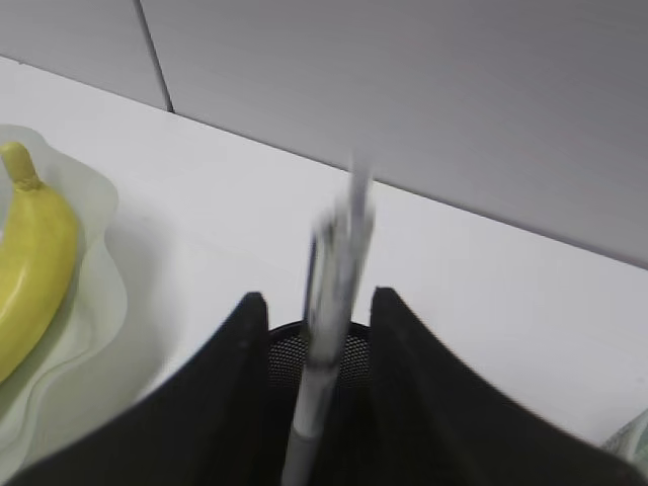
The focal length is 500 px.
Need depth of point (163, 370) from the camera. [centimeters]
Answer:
26.0 cm
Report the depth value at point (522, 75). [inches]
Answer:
9.5 in
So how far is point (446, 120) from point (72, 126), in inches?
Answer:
10.5 in
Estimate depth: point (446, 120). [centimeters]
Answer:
27.9 cm
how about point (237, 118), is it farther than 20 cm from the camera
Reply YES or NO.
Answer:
YES
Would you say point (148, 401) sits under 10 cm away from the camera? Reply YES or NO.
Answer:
YES
